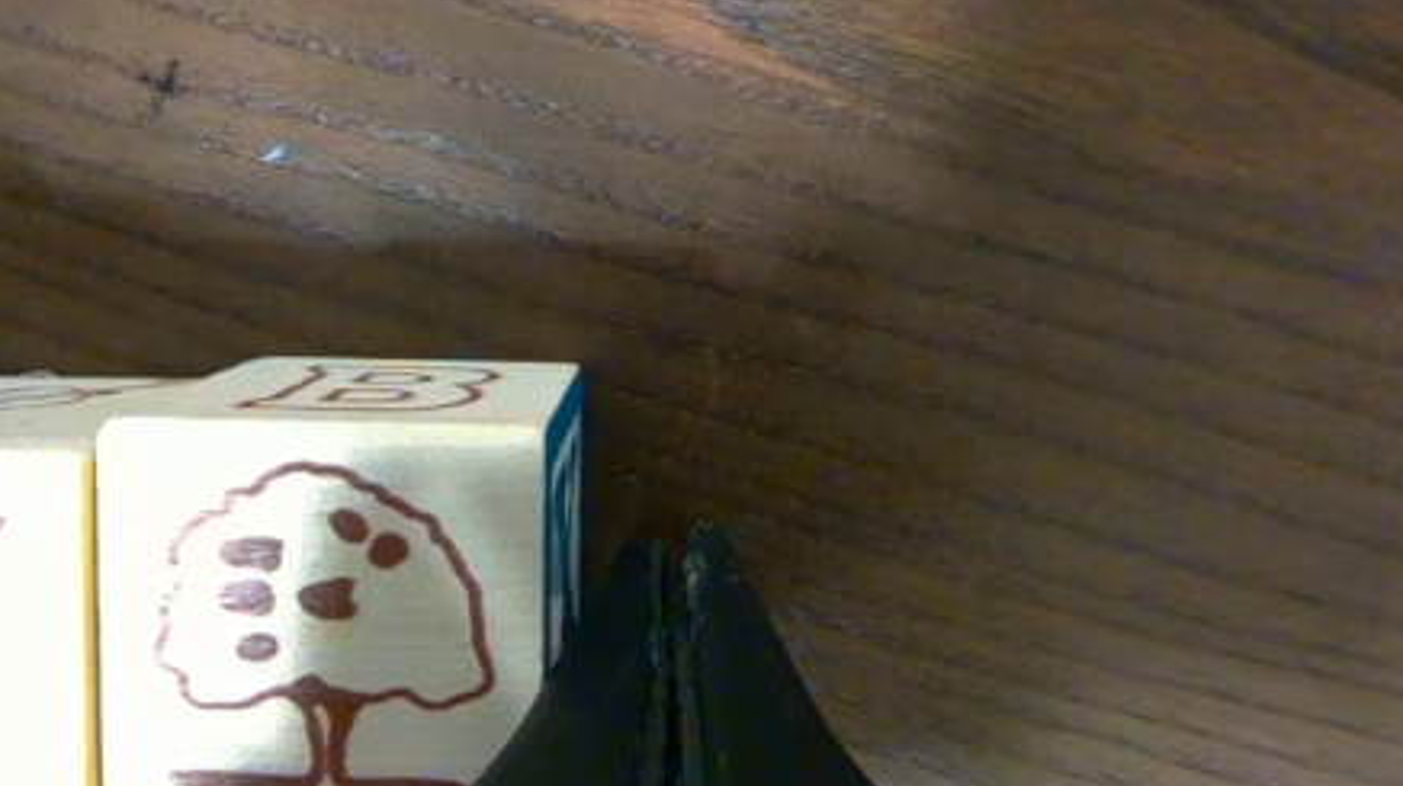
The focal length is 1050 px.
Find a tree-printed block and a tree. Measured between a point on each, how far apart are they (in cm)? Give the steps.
Tree-printed block: at (345, 498), depth ≈ 7.1 cm
Tree: at (322, 611), depth ≈ 7.2 cm
Offset in the image plane ≈ 0.8 cm
Depth offset = 7.2 − 7.1 = 0.1 cm
Straight-line distance = √(offset in the image plane² + depth offset²) = √(0.8² + 0.1²) = 0.8 cm
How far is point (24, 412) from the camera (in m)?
0.082
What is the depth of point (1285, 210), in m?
0.095
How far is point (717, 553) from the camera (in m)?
0.086
